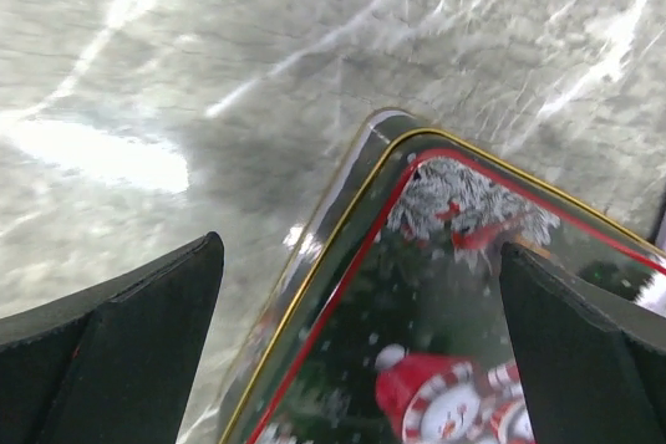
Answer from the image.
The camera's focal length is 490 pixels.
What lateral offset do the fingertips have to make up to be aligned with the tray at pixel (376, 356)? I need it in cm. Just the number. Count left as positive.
-0.5
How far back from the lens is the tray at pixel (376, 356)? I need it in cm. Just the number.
16.8
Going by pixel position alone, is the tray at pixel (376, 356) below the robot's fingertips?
yes
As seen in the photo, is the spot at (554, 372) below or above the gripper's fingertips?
below
